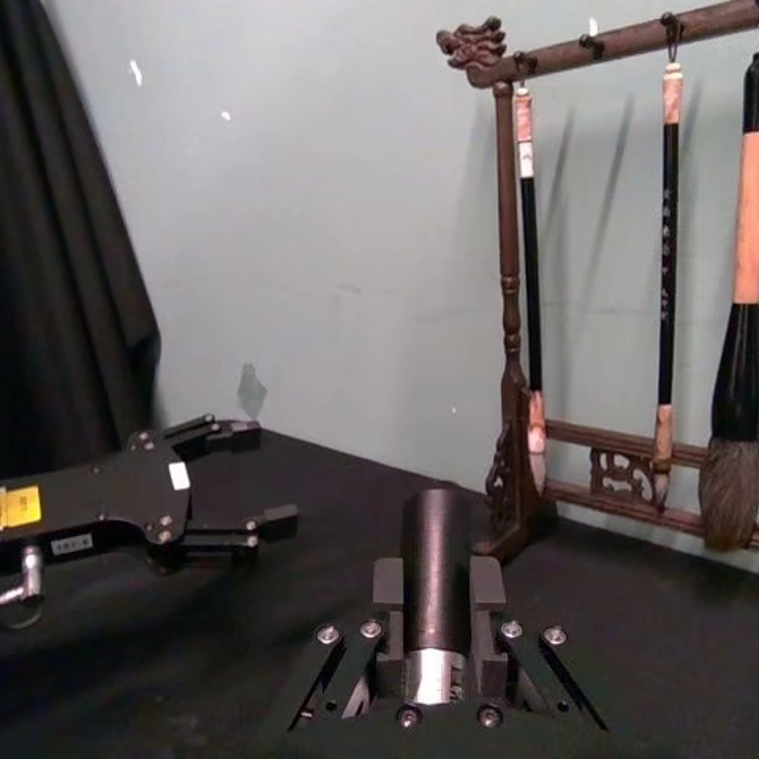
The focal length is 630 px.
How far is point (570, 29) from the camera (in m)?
0.403
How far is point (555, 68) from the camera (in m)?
0.351
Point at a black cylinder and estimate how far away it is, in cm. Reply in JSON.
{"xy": [437, 514], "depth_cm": 16.4}
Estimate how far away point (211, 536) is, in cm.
30.7
